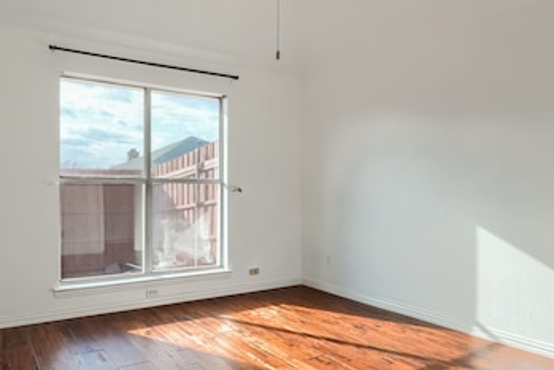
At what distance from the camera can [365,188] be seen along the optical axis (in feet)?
14.6

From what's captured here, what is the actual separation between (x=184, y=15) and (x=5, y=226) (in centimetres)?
234

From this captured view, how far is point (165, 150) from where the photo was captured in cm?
442

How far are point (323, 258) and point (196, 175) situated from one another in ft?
5.51

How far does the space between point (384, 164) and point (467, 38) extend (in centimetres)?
126

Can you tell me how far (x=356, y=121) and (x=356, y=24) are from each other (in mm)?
931

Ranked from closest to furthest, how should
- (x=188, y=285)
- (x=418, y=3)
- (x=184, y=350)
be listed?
(x=184, y=350)
(x=418, y=3)
(x=188, y=285)

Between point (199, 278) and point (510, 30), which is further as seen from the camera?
point (199, 278)

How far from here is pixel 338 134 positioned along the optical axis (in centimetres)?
477

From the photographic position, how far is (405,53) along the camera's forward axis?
410cm

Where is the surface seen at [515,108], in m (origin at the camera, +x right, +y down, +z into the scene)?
(1.73, -0.55, 3.35)

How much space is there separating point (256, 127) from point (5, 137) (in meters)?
2.45

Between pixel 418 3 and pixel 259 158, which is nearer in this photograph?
pixel 418 3

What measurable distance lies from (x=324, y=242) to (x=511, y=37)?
2.62 metres

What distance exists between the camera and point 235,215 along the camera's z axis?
15.6 feet

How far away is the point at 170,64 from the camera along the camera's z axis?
4.29 m

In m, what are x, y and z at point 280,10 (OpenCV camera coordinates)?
(0.02, -1.67, 4.27)

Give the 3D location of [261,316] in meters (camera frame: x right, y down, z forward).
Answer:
(-0.15, 1.17, 3.89)

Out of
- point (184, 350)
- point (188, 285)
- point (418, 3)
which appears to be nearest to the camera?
point (184, 350)

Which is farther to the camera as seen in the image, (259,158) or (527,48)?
(259,158)

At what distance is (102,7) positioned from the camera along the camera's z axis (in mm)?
3571

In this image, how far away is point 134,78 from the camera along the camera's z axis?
408cm

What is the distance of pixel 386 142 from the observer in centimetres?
426
